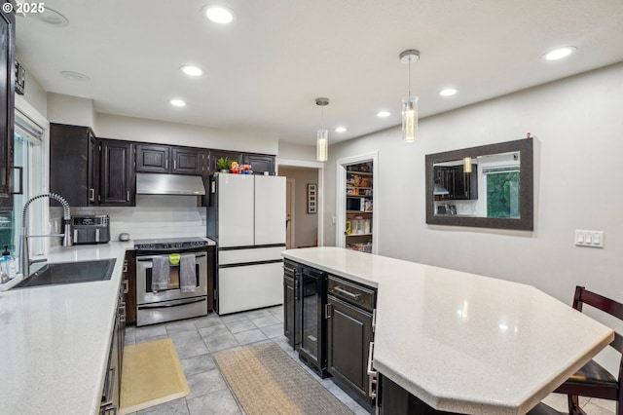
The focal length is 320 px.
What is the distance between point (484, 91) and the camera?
292 centimetres

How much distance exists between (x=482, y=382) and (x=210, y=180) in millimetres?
3951

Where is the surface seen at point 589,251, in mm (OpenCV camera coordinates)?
(2160, 344, 2453)

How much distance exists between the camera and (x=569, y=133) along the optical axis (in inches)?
102

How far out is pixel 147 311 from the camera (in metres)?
3.59

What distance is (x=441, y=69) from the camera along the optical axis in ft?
8.13

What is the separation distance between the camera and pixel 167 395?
2.33 metres

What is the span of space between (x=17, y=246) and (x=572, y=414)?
3.98 metres

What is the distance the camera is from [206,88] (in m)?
2.93

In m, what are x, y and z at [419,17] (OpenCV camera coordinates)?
(0.61, -1.08, 1.79)

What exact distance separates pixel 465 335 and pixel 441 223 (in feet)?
8.40

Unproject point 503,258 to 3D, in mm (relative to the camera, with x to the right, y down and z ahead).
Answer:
(1831, 487, 3006)

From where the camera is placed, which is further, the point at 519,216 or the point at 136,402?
the point at 519,216

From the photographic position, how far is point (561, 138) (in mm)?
2633

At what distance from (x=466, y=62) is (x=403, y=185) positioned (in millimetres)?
1906

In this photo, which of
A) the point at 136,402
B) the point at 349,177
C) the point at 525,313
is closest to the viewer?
the point at 525,313

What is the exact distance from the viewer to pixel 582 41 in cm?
204

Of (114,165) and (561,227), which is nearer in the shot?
(561,227)

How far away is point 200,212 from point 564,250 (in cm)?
415

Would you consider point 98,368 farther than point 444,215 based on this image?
No

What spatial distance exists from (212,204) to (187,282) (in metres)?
1.05

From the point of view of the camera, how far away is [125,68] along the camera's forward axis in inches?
99.3

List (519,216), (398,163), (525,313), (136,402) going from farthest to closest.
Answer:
(398,163)
(519,216)
(136,402)
(525,313)
